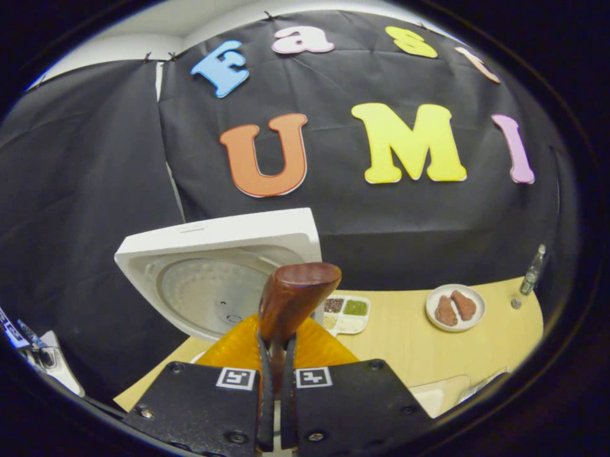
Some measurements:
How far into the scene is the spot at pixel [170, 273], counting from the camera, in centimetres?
17.3 centimetres
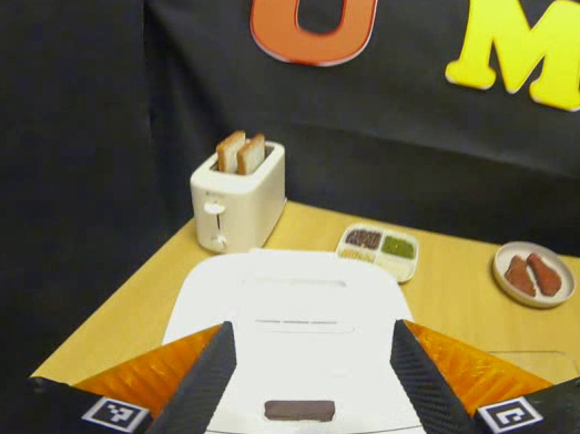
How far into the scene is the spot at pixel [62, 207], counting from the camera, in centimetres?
68.8 centimetres
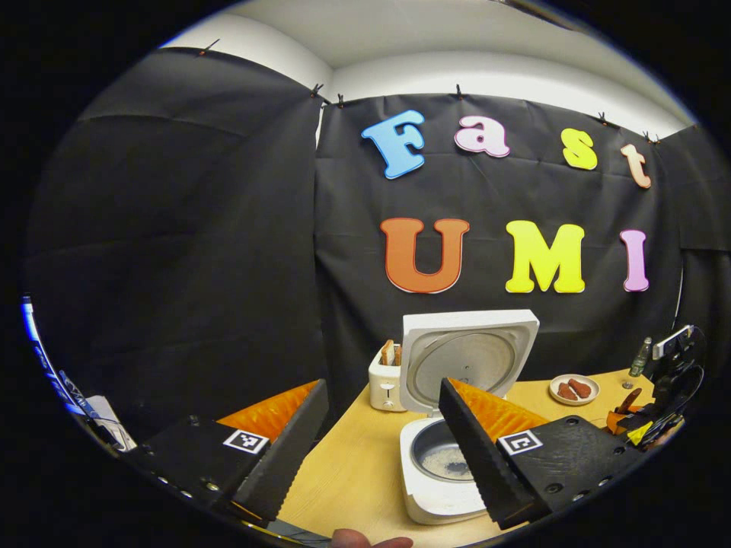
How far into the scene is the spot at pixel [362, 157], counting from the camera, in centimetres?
85.5 centimetres
